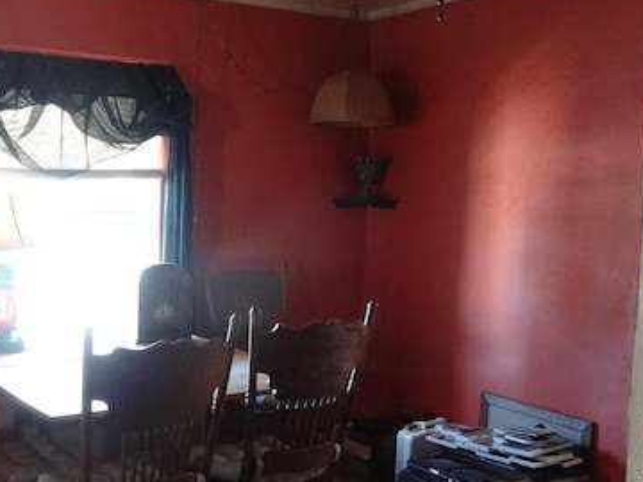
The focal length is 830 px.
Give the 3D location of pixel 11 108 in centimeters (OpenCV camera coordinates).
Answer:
(-126, -54, 331)

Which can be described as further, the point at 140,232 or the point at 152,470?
the point at 140,232

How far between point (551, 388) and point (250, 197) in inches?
65.2

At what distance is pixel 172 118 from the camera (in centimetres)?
372

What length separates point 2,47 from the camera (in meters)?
3.36

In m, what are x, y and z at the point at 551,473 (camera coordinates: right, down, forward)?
(0.88, 0.90, 3.25)

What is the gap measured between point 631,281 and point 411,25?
1722mm

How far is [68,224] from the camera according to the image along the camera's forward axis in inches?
146

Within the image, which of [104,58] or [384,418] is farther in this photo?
[384,418]

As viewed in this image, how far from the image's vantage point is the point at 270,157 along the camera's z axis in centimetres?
417

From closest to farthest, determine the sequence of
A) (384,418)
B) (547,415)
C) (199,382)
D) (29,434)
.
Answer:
(199,382)
(29,434)
(547,415)
(384,418)

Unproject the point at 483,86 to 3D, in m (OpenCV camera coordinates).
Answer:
(0.73, -0.70, 3.85)

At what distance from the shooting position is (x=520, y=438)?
3413 mm

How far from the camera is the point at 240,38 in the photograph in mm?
4024

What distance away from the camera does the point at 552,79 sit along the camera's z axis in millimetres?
3543

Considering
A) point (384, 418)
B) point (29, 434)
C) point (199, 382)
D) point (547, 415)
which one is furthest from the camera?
point (384, 418)

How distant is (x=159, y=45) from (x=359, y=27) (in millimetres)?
1152

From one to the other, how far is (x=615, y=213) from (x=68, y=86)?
2.27 meters

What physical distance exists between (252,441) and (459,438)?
123cm

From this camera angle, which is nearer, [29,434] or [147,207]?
[29,434]

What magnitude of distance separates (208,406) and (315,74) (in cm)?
235

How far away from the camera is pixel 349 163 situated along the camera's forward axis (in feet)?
14.5

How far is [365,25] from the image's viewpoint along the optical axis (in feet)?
14.5
